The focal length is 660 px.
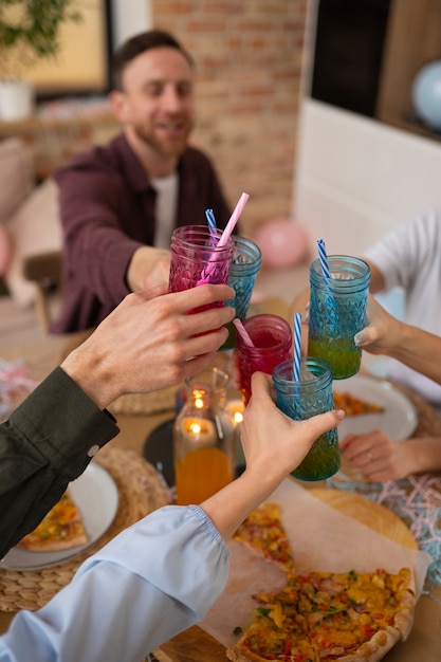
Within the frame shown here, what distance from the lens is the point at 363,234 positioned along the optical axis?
3451 mm

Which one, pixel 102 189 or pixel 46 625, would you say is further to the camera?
pixel 102 189

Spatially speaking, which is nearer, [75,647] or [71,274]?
[75,647]

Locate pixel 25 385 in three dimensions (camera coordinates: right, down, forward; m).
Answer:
(-0.45, 0.13, 1.54)

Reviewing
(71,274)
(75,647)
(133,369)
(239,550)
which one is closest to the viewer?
(75,647)

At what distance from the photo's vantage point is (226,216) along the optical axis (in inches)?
97.0

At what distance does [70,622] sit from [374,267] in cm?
120

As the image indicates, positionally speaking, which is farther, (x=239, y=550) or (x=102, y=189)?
(x=102, y=189)

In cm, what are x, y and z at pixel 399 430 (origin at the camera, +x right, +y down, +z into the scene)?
(39, 22, 143)

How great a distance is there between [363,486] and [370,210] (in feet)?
7.57

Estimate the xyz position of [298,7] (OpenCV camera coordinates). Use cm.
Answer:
(43, -177, 362)

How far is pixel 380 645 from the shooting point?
3.02ft

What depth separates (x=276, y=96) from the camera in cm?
381

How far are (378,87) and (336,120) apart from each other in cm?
28

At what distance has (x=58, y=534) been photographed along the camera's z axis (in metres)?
1.15

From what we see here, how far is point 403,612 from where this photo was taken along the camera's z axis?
3.17 ft

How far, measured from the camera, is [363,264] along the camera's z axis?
3.31 ft

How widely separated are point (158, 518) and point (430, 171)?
8.14ft

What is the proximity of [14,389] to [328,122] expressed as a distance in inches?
102

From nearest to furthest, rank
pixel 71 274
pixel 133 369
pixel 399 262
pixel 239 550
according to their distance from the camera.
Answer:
pixel 133 369 → pixel 239 550 → pixel 399 262 → pixel 71 274

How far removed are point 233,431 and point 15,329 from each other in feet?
6.07

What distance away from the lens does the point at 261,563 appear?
3.61 ft

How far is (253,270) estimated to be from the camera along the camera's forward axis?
3.38 ft
